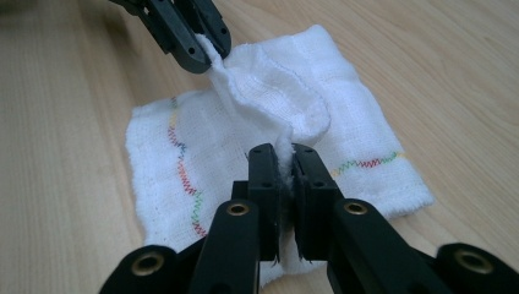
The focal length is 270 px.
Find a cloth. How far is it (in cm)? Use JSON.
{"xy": [269, 80], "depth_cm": 12.9}
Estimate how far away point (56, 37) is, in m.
0.223
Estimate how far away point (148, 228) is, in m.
0.136
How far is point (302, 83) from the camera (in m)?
0.122
